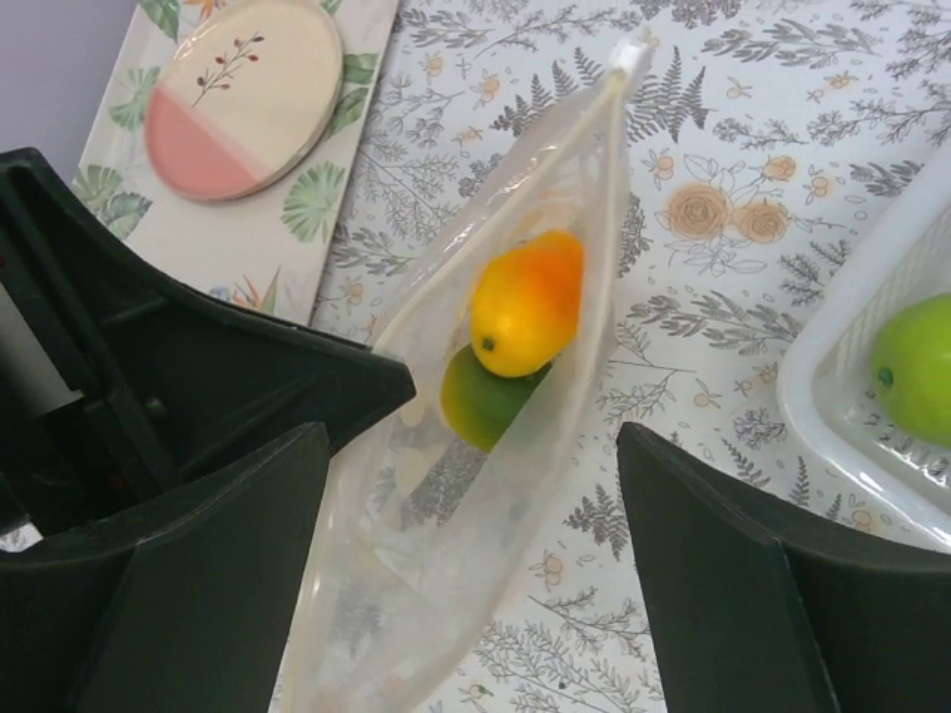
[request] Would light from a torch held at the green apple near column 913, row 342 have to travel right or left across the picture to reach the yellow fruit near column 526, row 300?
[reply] left
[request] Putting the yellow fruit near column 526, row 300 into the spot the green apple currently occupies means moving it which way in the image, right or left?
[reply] right
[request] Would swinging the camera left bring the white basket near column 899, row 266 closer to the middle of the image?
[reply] no
